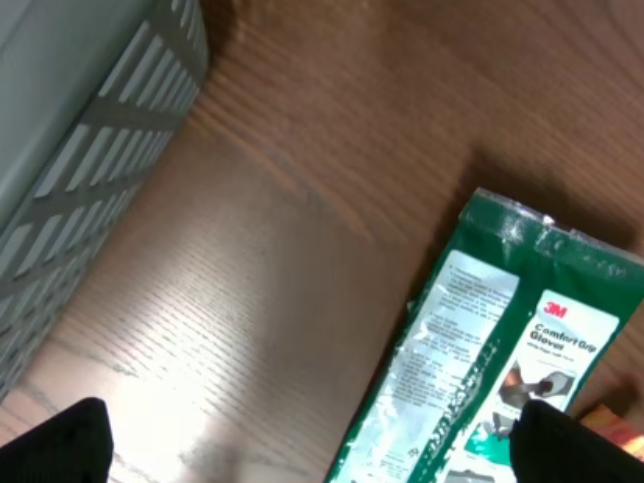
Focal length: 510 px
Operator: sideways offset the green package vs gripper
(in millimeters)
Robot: right: 153 mm
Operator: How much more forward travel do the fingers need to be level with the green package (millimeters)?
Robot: 224 mm
